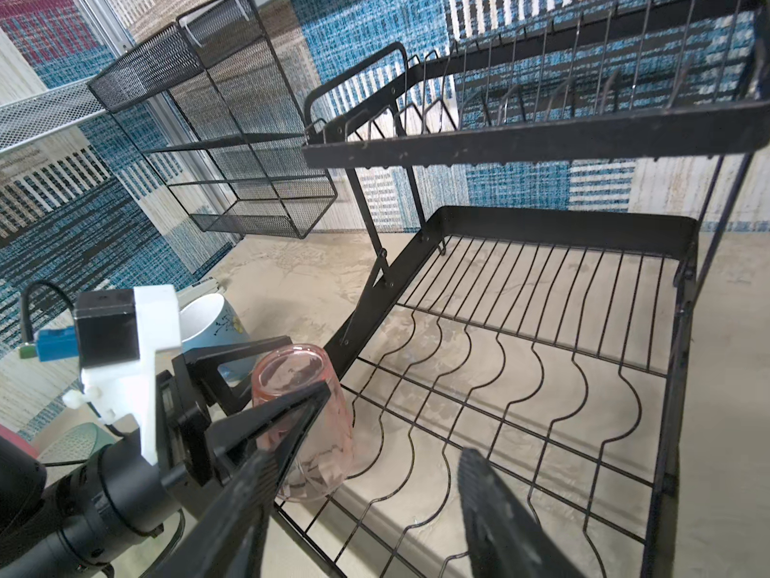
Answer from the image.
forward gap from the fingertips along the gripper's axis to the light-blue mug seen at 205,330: 27.8 centimetres.
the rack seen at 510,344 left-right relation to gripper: Right.
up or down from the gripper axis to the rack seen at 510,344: Down.
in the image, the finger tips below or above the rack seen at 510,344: Below.
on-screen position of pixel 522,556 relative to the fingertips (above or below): Below.
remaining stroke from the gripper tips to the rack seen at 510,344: 23.3 centimetres.
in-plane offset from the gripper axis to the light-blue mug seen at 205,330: 20.4 centimetres to the left and 14.0 centimetres down.
